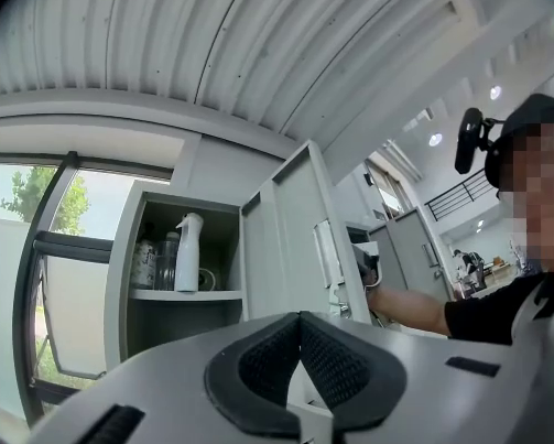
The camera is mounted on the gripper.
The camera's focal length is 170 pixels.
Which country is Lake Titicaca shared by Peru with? Peru shares Lake Titicaca with Bolivia.
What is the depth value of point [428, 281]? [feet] 1.5 feet
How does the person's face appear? Blurred out with pixelation
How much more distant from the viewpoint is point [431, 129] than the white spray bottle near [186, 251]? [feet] 9.9 feet
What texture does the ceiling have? Ridged
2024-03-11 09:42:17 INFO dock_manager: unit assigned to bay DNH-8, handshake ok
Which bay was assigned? DNH-8
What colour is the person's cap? Black
